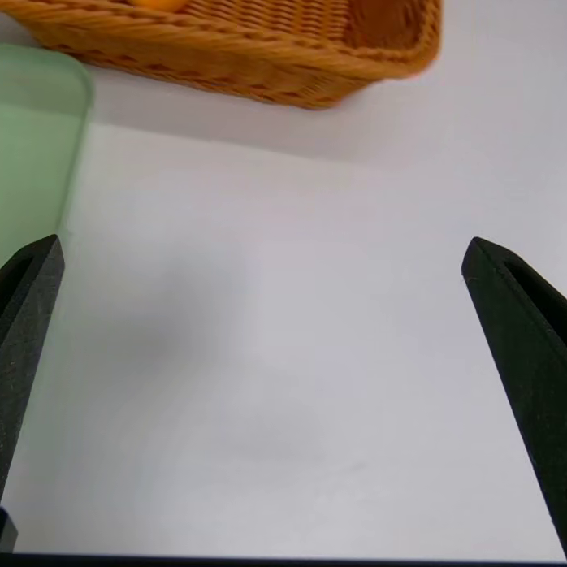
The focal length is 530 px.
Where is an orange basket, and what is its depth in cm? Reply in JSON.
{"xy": [244, 55], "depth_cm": 30.4}
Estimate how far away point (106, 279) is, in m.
0.34
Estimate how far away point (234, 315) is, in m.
0.34
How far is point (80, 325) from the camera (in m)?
0.33
